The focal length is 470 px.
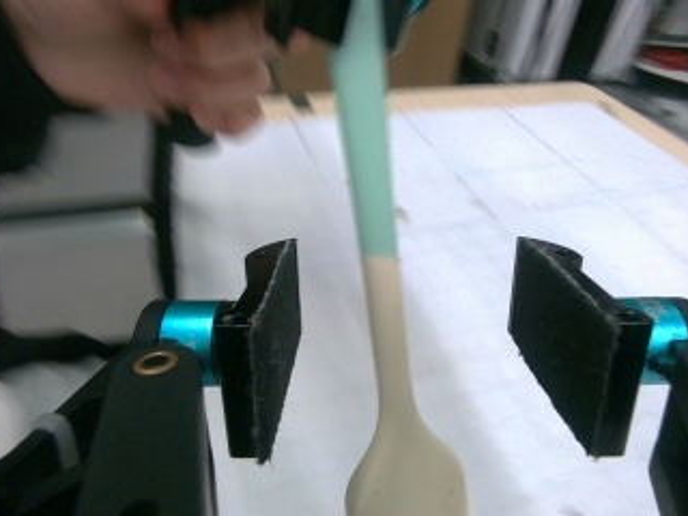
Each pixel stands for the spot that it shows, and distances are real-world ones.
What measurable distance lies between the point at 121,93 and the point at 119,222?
4.000 feet

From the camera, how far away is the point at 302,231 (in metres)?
0.357

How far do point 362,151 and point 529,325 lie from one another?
55mm

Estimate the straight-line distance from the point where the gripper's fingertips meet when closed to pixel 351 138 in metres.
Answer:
0.036

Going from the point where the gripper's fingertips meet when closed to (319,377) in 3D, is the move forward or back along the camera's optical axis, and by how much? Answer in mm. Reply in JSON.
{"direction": "forward", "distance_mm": 150}

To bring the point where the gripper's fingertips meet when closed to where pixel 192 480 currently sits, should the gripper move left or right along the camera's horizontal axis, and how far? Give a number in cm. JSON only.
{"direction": "left", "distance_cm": 2.8}

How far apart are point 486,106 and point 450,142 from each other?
12.5 cm

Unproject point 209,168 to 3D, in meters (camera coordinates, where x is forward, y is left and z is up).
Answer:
(0.417, 0.118, 0.079)

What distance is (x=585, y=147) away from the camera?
49.3 centimetres

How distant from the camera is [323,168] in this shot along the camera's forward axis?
16.84 inches

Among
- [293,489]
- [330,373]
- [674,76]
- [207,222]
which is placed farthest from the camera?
[674,76]

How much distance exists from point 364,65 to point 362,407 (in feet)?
0.626

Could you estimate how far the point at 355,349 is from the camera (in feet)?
0.910

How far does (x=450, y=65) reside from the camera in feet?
6.445

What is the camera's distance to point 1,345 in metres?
0.380

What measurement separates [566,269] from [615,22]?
149.3 cm

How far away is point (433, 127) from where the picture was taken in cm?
50.5

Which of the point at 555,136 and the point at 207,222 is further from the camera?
the point at 555,136

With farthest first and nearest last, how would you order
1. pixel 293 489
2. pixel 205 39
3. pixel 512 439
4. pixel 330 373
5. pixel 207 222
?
pixel 207 222 → pixel 330 373 → pixel 512 439 → pixel 293 489 → pixel 205 39

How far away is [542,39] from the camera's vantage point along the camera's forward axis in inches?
48.14

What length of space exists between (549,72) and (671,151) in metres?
0.970

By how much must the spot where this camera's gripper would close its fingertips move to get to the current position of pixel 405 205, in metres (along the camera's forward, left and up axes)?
(0.279, -0.039, 0.051)

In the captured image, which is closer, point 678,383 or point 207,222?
point 678,383

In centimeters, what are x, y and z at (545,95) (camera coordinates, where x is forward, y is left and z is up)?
(62.8, -27.5, 22.2)

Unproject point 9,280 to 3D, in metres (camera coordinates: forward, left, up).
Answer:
(1.137, 0.799, -0.054)

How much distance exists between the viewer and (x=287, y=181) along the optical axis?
1.339 feet

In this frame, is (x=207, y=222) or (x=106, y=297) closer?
(x=207, y=222)
